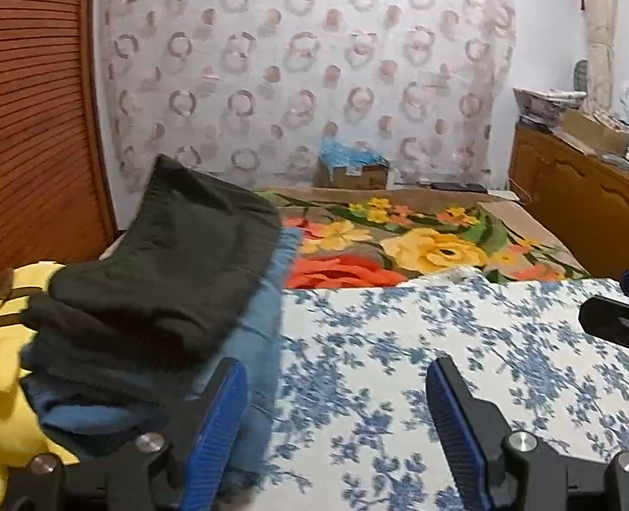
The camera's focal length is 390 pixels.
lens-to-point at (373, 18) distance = 1.750 m
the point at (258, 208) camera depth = 0.346 m
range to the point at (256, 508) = 0.228 m
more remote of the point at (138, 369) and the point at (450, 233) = the point at (450, 233)
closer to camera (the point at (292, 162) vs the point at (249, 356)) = the point at (249, 356)
